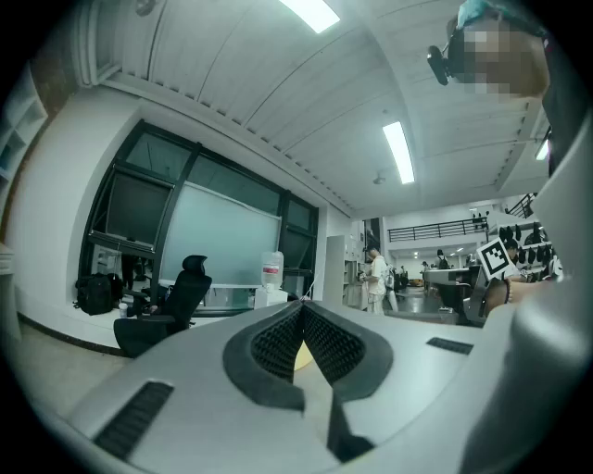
### Distance from camera: which is greater, the point at (209, 280) or the point at (409, 240)?
the point at (409, 240)

### What's the distance to the point at (299, 214) from the camera position?
about 3.05 m

### Order the point at (247, 141) and the point at (291, 231) by distance to the camera: which is closest?
the point at (247, 141)

### What distance is the point at (186, 136) from the camera at?
about 1.32 m

